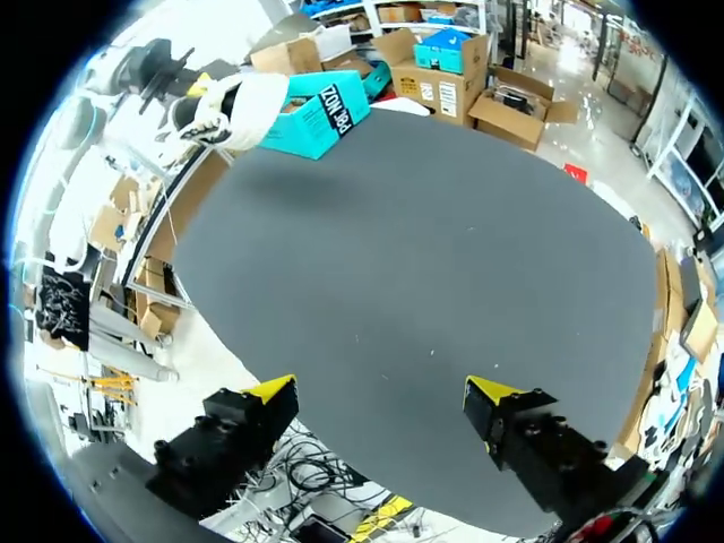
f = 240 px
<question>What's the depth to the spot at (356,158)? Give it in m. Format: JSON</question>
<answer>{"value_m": 0.46}</answer>
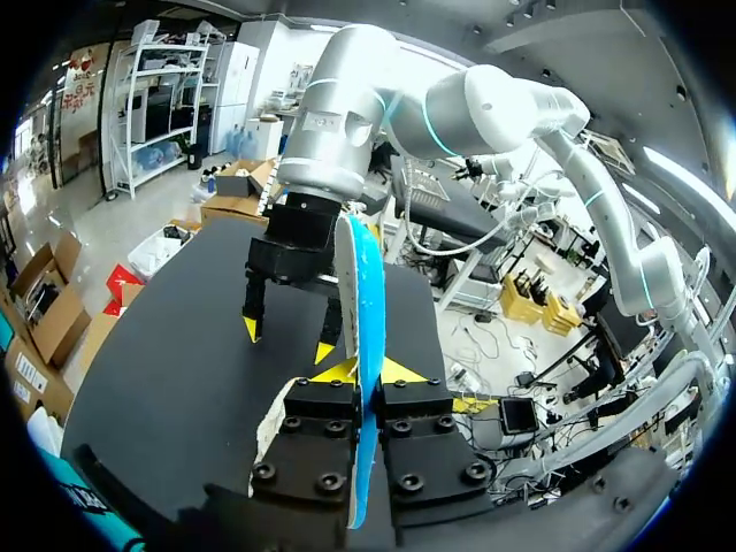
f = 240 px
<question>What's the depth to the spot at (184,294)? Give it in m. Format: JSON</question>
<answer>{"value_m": 0.40}</answer>
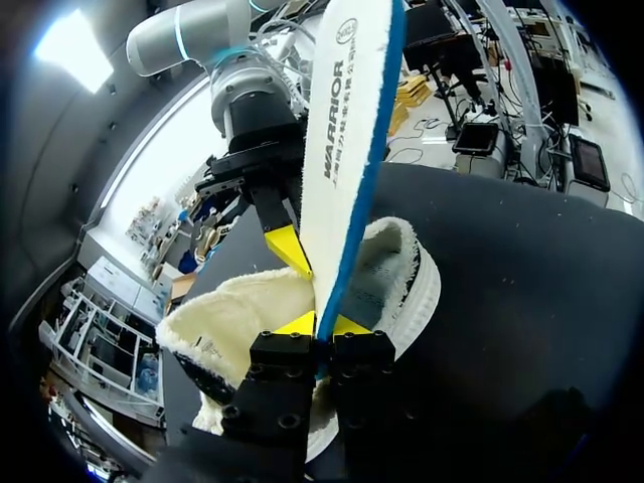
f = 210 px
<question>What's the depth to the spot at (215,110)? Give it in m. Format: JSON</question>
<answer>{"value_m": 0.18}</answer>
